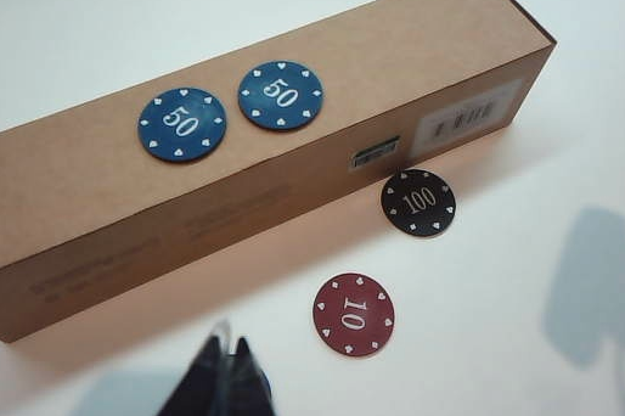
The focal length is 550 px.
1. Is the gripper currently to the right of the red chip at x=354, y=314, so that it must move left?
No.
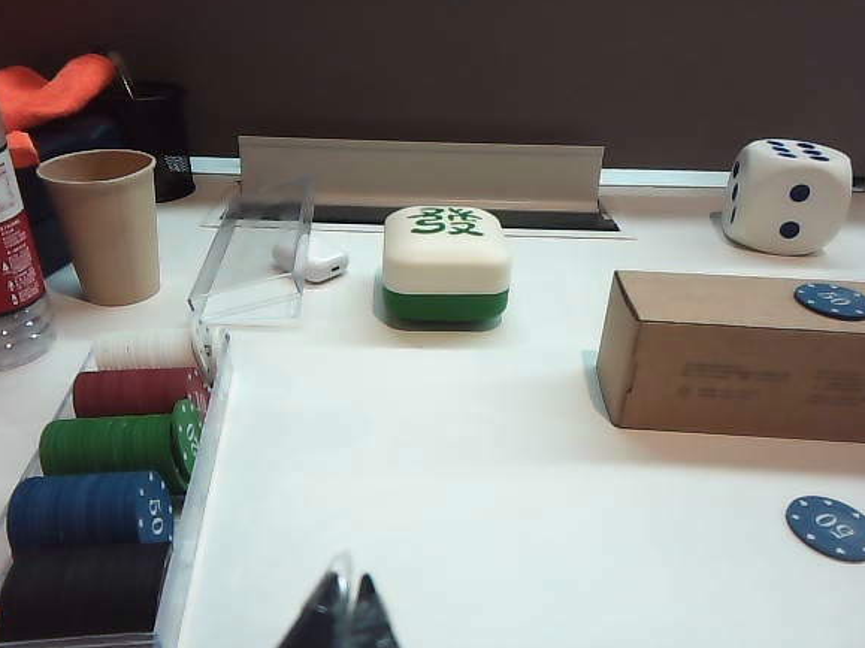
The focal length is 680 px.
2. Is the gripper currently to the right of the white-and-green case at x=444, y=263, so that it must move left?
No.
